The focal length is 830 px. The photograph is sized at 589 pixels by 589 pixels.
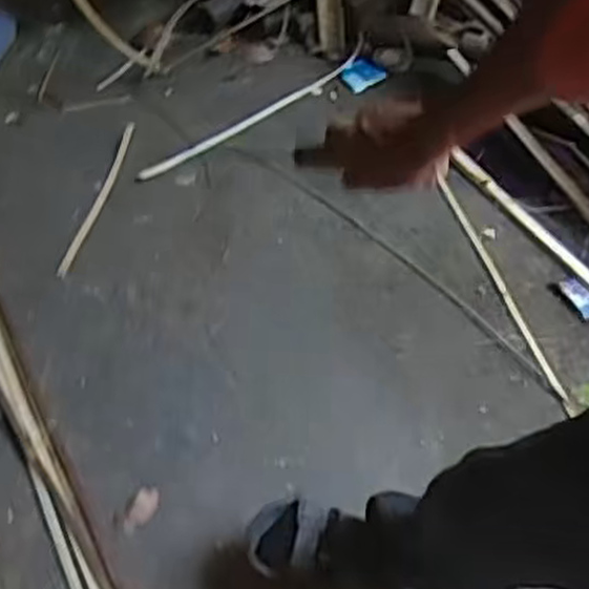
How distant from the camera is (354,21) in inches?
71.54

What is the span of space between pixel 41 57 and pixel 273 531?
1.215m

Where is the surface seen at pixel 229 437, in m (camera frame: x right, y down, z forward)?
(-0.096, 0.205, 1.226)

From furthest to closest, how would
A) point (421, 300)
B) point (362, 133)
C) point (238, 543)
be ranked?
point (421, 300) → point (238, 543) → point (362, 133)

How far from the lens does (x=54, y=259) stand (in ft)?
4.946

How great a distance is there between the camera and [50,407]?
1.240 m

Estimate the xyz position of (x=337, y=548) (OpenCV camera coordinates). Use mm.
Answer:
(49, 297, 1021)

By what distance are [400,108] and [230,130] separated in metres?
1.106

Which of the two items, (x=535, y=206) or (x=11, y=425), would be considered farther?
(x=535, y=206)

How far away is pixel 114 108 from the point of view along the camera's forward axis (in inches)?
68.89

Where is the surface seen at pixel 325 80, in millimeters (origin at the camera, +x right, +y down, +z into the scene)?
(67, -455, 1732)

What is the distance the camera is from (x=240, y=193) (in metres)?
1.541

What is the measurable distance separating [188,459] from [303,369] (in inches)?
8.84

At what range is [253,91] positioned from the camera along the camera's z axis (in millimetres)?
1733

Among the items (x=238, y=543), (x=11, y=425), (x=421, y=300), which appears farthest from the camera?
(x=421, y=300)

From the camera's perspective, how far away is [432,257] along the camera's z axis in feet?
4.795

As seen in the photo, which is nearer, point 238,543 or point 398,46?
point 238,543

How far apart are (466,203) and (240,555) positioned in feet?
2.533

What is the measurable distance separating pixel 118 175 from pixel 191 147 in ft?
0.589

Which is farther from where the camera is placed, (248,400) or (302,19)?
(302,19)

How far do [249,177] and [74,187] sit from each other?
332 millimetres

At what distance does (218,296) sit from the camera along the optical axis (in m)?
1.397

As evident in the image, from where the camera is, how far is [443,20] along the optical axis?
1784mm
